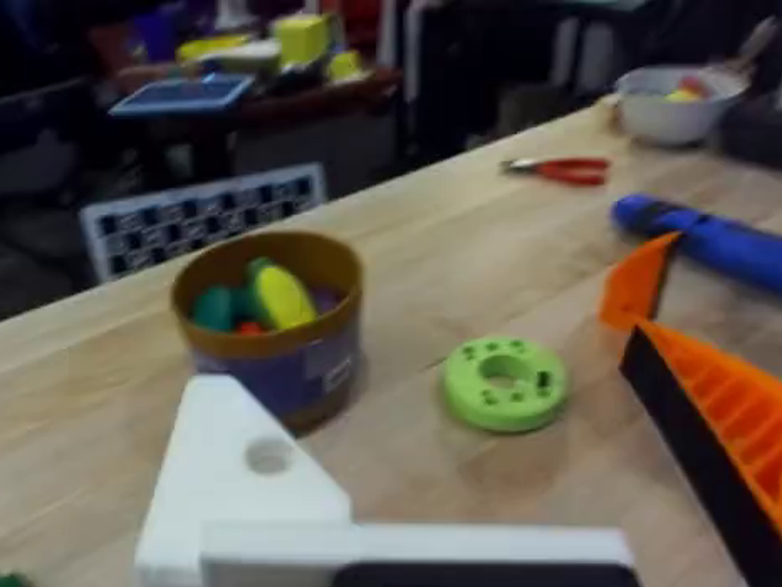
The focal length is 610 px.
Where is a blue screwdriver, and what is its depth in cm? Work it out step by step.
Location: (727, 250)
Endpoints: (719, 271), (736, 220)
Apparent span = sqrt((736 - 719)^2 + (271 - 220)^2) = 54 px
True span ≈ 4.8 cm
Depth = focal length * true span / apparent span = 610 * 4.8 / 54 = 54.2 cm
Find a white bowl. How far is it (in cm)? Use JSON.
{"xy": [668, 101], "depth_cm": 76.7}
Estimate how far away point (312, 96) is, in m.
1.57
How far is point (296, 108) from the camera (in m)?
1.56
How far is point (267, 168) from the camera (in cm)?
339.3
